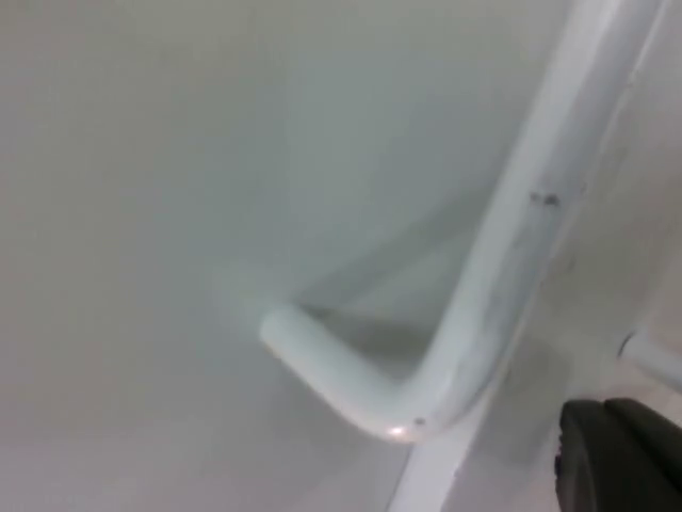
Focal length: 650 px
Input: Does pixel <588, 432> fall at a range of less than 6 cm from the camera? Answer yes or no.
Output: no
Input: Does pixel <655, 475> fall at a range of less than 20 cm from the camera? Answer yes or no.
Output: yes
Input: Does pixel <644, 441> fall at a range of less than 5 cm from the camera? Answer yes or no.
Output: no
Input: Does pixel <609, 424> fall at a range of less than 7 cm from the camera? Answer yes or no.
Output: no
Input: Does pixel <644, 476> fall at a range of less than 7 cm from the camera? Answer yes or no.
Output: no
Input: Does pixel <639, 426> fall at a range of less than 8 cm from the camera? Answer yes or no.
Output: no
